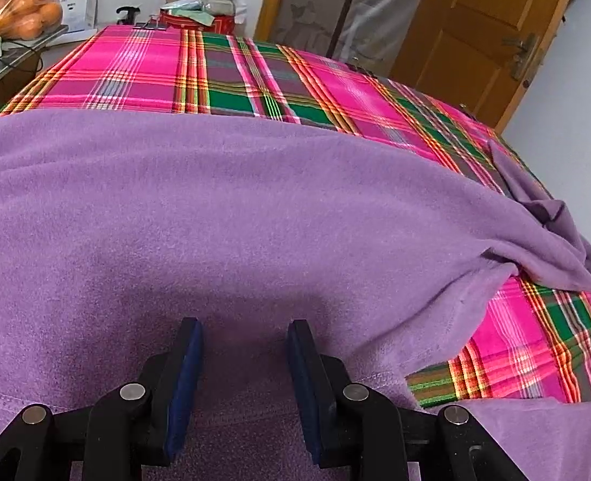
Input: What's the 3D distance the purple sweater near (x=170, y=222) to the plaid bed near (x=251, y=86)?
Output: Best guess: 0.209 m.
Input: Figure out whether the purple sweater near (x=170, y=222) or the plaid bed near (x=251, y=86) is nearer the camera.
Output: The purple sweater is the nearer one.
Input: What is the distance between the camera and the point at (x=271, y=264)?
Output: About 0.152 m.
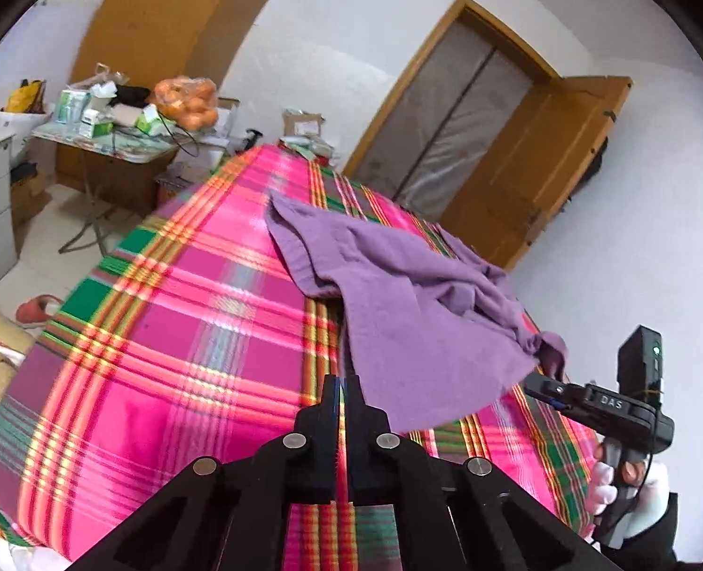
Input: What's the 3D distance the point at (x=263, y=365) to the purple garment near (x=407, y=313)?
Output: Best guess: 0.147 m.
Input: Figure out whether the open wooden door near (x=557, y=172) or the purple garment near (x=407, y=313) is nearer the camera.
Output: The purple garment is the nearer one.
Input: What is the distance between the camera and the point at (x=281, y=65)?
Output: About 1.304 m.
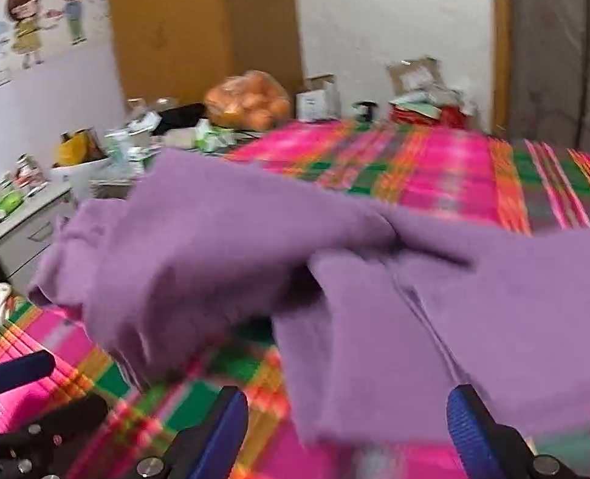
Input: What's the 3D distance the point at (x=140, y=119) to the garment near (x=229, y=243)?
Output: Best guess: 1.216 m.
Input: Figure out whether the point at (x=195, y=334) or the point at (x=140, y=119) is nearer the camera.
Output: The point at (x=195, y=334) is the nearer one.
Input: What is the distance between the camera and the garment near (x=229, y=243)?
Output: About 0.200 m.
